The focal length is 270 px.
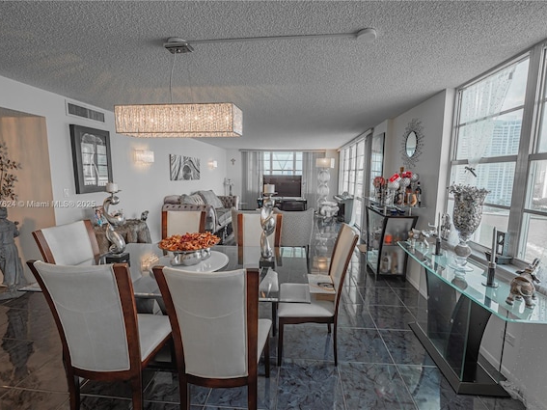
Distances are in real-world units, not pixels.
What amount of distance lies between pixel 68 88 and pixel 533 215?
445 centimetres

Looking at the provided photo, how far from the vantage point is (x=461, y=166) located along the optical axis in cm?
271

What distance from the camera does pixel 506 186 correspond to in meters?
2.08

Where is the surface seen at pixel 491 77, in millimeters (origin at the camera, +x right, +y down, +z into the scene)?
(1938, -1130, 2308)

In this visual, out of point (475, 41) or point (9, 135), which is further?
point (9, 135)

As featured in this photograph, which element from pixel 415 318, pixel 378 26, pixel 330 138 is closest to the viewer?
pixel 378 26

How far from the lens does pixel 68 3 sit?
57.7 inches

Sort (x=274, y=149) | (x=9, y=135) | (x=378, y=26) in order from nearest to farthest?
(x=378, y=26) < (x=9, y=135) < (x=274, y=149)

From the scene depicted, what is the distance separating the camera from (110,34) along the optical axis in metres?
1.78

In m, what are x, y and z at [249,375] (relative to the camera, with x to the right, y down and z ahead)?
(-0.12, 0.90, 1.40)

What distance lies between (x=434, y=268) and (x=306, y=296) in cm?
101

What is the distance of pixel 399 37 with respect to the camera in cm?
173

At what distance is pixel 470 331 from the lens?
1807 mm

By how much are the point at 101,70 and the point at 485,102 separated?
136 inches

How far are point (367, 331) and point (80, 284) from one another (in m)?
2.31

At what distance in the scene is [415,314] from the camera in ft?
9.13

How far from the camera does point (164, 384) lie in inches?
74.5

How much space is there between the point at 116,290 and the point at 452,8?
230cm

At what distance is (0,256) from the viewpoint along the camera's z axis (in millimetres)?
3064

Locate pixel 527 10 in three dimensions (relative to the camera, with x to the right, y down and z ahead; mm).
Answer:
(1392, -1068, 1420)

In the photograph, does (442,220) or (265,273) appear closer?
(265,273)

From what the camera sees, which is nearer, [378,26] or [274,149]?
[378,26]

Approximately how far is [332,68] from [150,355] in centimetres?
251
